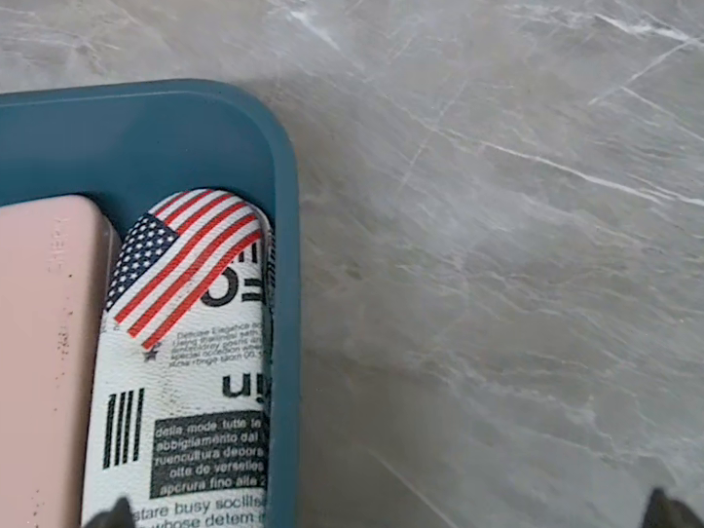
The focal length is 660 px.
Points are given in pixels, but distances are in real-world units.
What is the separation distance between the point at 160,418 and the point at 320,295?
0.280 feet

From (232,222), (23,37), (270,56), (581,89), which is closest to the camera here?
(232,222)

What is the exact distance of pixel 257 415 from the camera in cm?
23.2

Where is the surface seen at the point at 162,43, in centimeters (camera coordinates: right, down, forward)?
(-11.1, -12.2, 37.6)

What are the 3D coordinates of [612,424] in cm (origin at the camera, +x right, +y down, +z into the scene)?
(9.8, 5.4, 25.2)

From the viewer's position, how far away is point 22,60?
1.249 ft

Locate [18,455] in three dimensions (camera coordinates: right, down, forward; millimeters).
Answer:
(-112, 58, 234)

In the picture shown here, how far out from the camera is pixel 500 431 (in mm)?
256

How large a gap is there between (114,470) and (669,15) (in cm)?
33.9

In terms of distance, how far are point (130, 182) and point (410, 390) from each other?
0.474 feet

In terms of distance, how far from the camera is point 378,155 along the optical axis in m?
0.322

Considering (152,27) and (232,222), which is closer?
(232,222)

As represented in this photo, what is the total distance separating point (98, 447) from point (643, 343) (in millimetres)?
205

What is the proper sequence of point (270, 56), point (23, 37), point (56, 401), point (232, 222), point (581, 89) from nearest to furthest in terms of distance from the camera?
1. point (56, 401)
2. point (232, 222)
3. point (581, 89)
4. point (270, 56)
5. point (23, 37)

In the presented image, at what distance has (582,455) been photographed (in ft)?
0.816

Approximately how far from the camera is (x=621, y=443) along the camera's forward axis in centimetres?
24.9

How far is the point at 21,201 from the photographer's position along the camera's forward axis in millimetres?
297

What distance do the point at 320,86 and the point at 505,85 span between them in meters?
0.099

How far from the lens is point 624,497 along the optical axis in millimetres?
241

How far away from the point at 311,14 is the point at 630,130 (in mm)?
189

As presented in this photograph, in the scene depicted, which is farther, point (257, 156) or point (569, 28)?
point (569, 28)

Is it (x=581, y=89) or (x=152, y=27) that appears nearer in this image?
(x=581, y=89)

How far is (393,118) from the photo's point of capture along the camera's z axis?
33.1 centimetres
